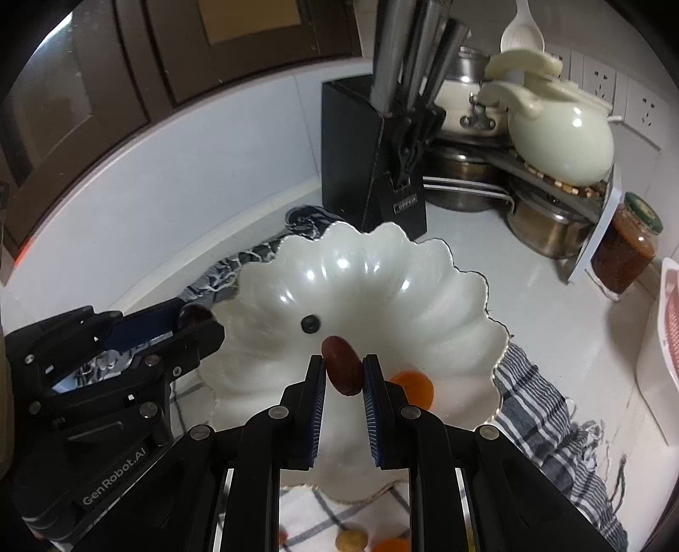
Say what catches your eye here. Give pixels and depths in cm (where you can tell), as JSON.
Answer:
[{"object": "small dark round fruit", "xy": [310, 324], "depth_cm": 28.6}, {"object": "black knife block", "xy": [374, 153], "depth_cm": 23.9}, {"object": "small orange fruit", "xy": [413, 387], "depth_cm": 20.4}, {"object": "pale green kettle", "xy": [560, 140]}]

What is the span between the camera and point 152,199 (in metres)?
0.277

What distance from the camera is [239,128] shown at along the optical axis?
0.970 ft

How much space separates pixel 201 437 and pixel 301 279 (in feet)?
0.829

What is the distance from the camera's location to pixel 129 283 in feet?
1.052

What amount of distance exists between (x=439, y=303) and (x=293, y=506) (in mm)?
257

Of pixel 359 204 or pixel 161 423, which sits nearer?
pixel 161 423

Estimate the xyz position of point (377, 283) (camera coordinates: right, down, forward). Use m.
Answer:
(0.040, -0.010, 0.305)

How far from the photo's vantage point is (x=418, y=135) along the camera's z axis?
225 millimetres

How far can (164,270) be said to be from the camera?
1.138 ft

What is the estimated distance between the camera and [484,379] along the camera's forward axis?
0.187 m

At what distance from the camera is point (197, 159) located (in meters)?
0.288

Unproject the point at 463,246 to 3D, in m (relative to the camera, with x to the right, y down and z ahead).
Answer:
(0.176, -0.067, 0.353)

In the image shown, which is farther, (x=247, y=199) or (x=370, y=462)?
(x=247, y=199)

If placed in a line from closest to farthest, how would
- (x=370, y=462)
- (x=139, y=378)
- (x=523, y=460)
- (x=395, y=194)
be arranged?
(x=523, y=460) → (x=139, y=378) → (x=370, y=462) → (x=395, y=194)

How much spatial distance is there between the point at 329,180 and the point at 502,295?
286 mm

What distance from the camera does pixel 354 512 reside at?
17.4 cm

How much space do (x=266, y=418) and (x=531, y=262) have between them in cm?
39.7
